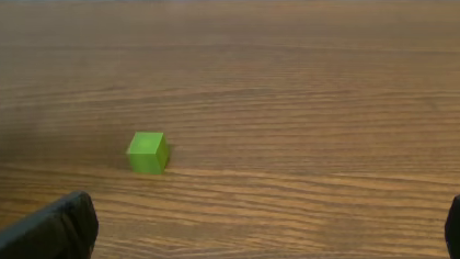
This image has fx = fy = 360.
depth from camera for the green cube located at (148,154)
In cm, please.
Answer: The depth is 31.4 centimetres.
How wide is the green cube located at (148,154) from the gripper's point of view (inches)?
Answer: Something like 1.5 inches.
